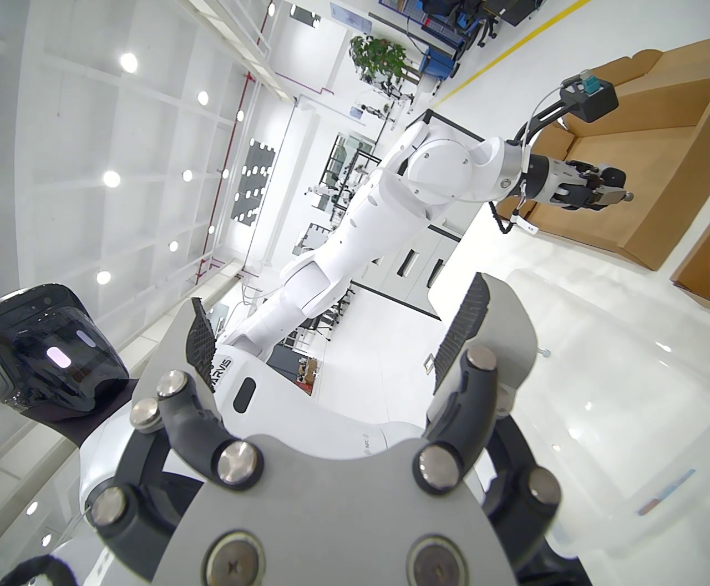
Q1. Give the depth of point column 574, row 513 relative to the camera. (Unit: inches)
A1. I'd say 11.1 in.

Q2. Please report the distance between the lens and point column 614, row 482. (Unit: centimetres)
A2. The depth is 25.9 cm.

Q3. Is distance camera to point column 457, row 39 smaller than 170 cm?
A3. no

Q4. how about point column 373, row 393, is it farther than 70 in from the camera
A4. yes

